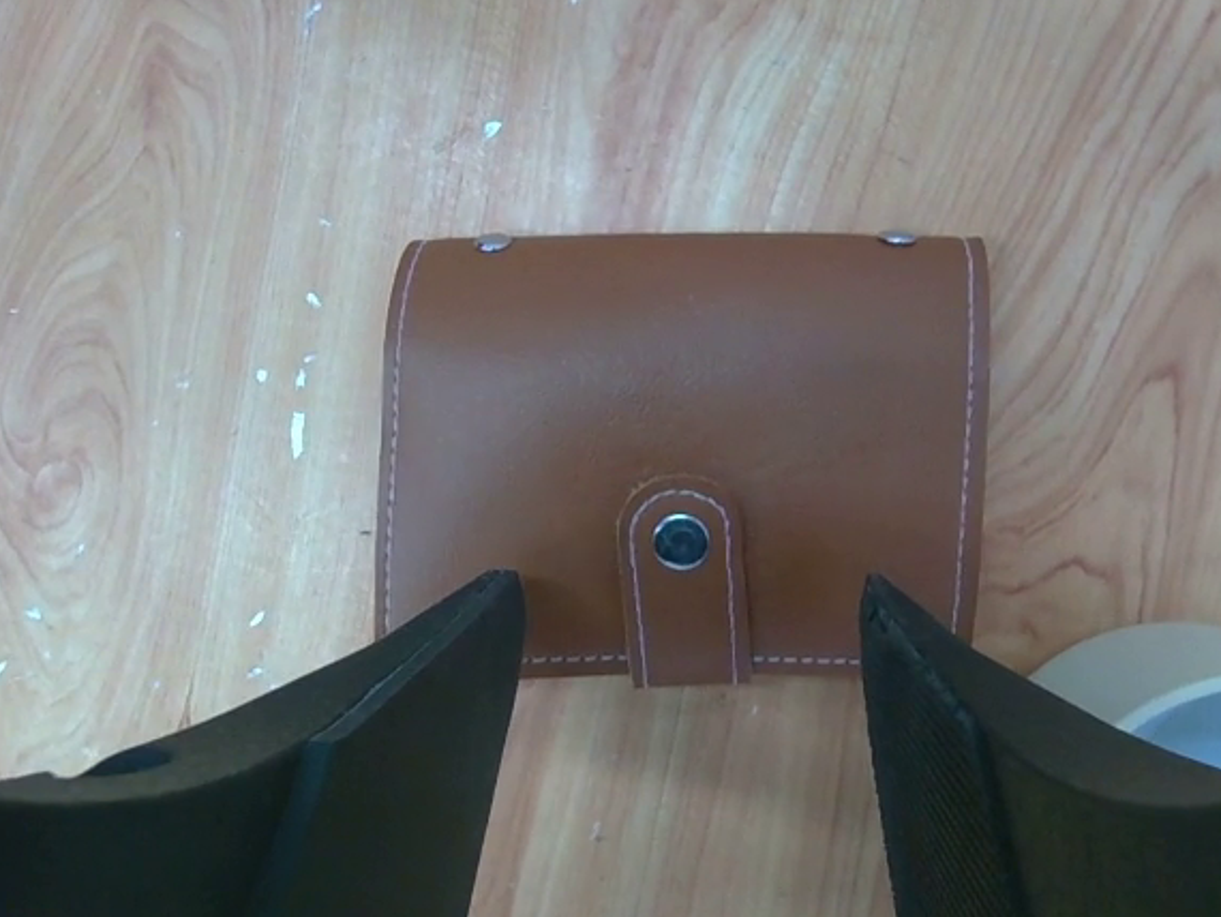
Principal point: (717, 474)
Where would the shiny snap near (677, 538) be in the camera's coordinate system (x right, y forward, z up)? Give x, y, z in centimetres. (-0.7, 15.5, -1.1)
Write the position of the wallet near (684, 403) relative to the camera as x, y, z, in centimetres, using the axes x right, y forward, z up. (-0.6, 15.8, 1.2)
